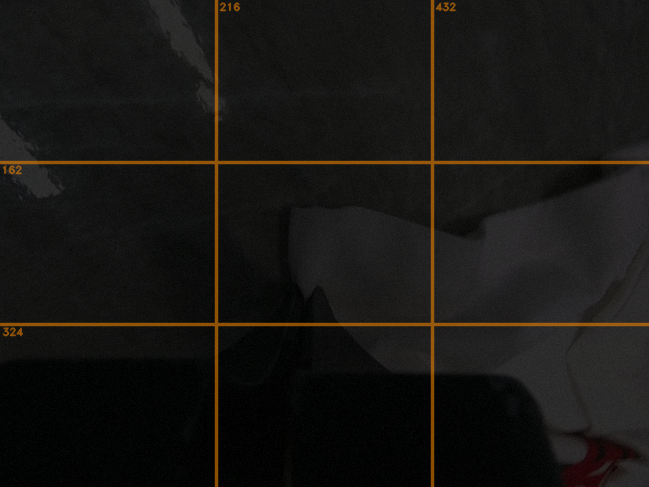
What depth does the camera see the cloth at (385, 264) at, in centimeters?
15.8 centimetres
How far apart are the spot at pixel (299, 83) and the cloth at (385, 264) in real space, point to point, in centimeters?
7.4 centimetres
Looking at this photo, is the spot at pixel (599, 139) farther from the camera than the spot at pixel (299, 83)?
yes
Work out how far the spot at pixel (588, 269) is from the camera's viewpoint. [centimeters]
18.4 centimetres
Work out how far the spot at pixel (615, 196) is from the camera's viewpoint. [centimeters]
17.6 centimetres
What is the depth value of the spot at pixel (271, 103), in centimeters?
12.7 centimetres
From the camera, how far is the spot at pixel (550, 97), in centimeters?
17.2 centimetres
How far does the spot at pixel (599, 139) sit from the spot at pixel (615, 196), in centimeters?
3.4 centimetres
